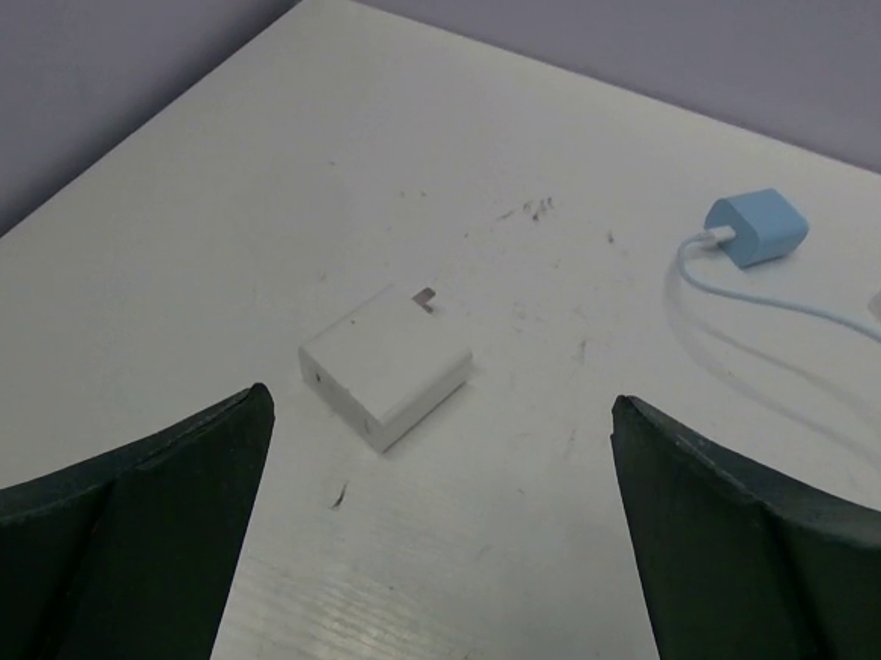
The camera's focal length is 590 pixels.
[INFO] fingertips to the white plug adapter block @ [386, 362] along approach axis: 0.072 m
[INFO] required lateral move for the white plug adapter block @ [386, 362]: Left
